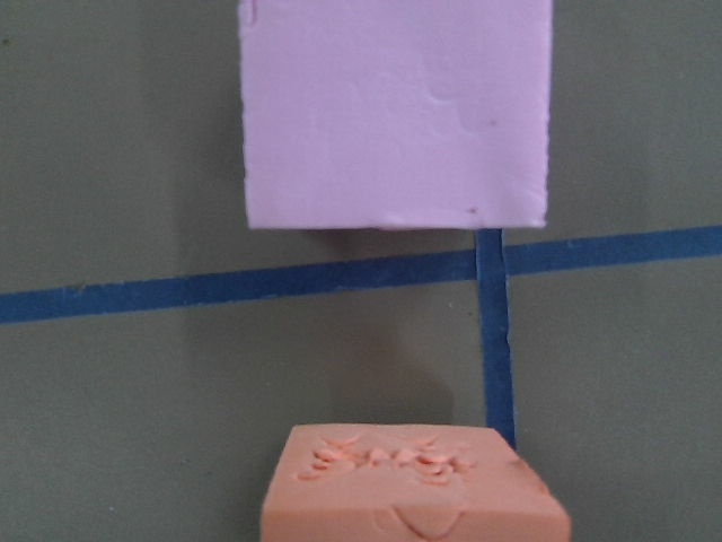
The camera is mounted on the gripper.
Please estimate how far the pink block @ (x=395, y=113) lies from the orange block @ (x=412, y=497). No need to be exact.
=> Approx. 79 mm.
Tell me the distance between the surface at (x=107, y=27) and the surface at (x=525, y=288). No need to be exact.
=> Approx. 153 mm.
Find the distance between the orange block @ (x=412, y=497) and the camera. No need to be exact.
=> Approx. 109 mm.
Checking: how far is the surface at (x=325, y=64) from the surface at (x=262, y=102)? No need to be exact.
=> Approx. 15 mm.
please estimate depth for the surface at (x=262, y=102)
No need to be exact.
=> Approx. 104 mm.
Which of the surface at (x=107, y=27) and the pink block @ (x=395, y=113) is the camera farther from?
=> The surface at (x=107, y=27).
